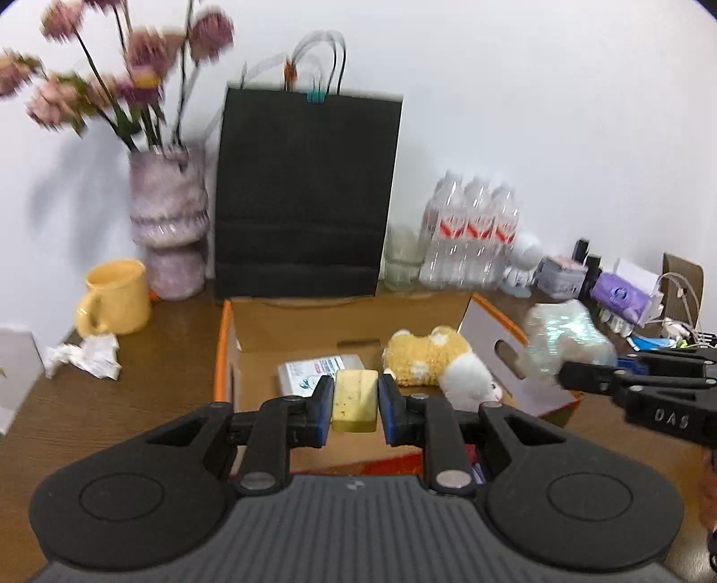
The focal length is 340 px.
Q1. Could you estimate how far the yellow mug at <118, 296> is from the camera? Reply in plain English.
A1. The distance between the lens and the yellow mug at <118, 296> is 0.363 metres.

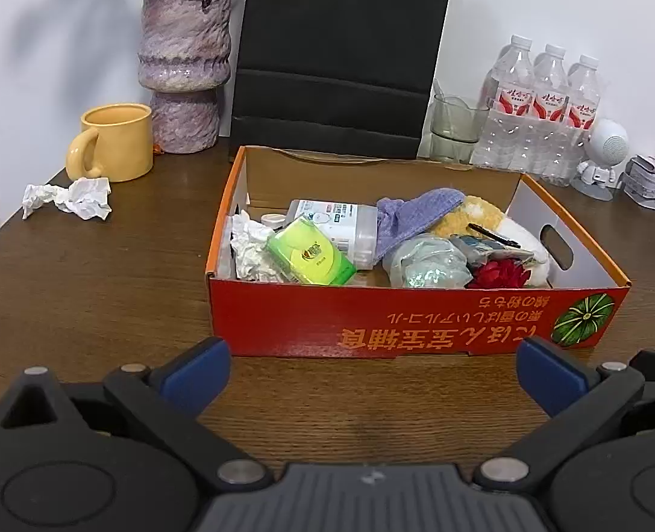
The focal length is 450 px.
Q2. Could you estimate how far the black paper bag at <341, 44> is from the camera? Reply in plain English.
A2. The distance between the lens and the black paper bag at <341, 44> is 0.520 metres.

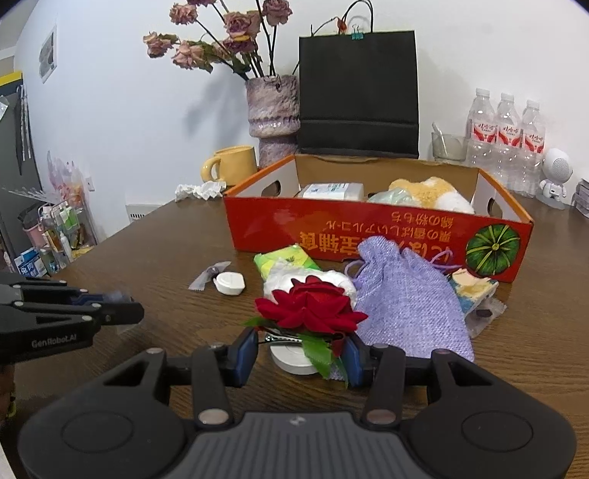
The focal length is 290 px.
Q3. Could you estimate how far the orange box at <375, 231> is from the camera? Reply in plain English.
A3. The distance between the lens and the orange box at <375, 231> is 0.267 metres.

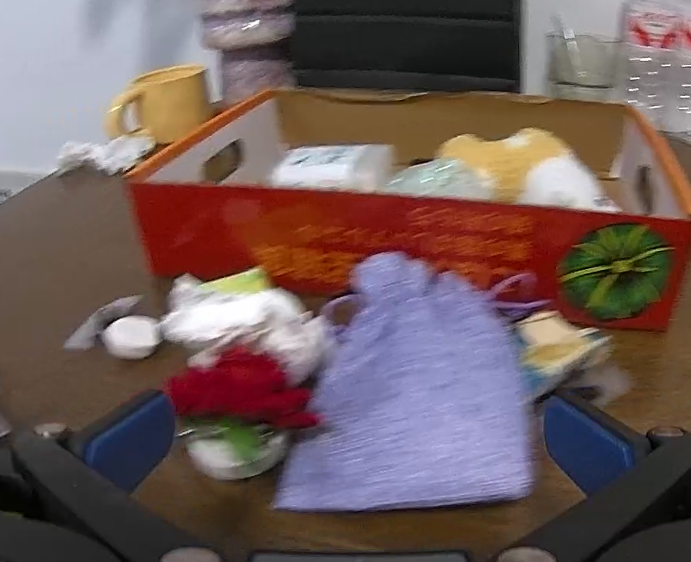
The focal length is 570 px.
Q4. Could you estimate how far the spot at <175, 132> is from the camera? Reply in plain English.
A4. The distance between the lens and the spot at <175, 132> is 0.635 metres.

